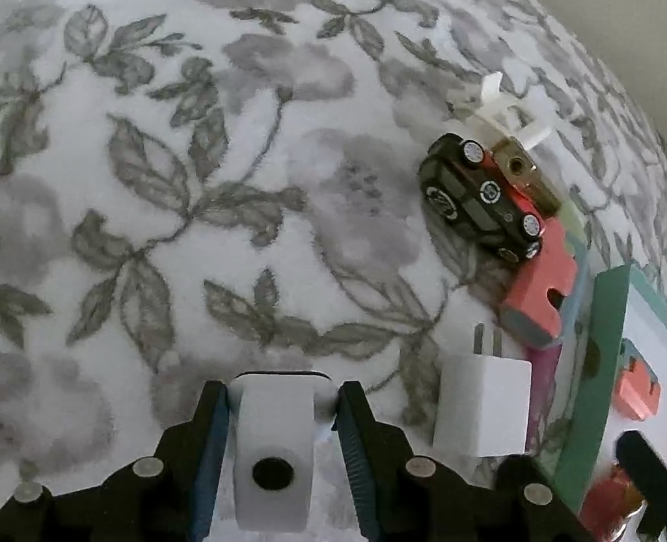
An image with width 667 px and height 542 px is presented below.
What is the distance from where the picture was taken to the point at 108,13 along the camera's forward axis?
15.9 centimetres

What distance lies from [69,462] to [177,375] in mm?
56

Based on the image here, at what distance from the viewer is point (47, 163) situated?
133 mm

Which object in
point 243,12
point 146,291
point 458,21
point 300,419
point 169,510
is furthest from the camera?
point 458,21

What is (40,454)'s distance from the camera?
107mm

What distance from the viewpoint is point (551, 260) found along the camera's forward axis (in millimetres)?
190

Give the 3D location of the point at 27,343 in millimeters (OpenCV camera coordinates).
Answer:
(-113, 26, 115)

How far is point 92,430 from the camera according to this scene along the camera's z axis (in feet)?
0.385

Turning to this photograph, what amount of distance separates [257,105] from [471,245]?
0.126 metres

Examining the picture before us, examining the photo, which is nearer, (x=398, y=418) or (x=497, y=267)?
(x=398, y=418)

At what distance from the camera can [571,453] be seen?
18.3cm

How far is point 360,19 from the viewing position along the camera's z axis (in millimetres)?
216

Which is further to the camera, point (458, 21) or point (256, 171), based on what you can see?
point (458, 21)

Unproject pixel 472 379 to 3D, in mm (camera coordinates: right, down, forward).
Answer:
(58, 43, 153)

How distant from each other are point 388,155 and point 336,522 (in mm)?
170

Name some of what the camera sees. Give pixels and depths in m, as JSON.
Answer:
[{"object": "pink-and-blue block", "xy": [538, 293], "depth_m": 0.180}, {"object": "black toy car", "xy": [476, 196], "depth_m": 0.172}, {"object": "white charger plug", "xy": [483, 407], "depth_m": 0.147}]

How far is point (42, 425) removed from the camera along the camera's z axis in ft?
0.362

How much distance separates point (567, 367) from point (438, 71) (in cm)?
19.6
